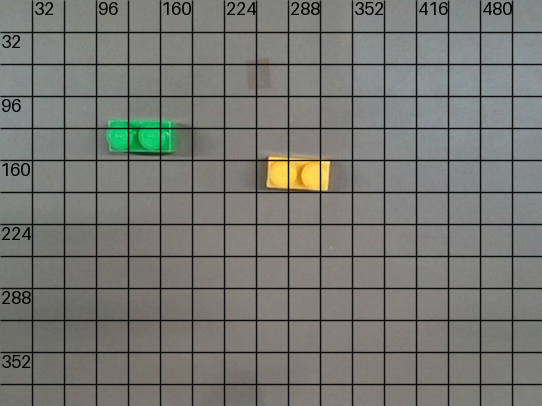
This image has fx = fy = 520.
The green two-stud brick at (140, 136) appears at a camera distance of 50.9 centimeters.
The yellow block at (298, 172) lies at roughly 53.1 centimeters from the camera.
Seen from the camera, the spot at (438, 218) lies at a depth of 57.5 centimeters.
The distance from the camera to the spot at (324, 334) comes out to 58.6 centimeters.
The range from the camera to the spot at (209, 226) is 57.1 centimeters.
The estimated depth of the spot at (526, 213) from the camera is 57.7 centimeters.
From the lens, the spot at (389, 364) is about 59.1 centimeters away.
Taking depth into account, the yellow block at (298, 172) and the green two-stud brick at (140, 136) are 16.1 centimeters apart.
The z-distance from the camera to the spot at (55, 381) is 58.5 centimeters.
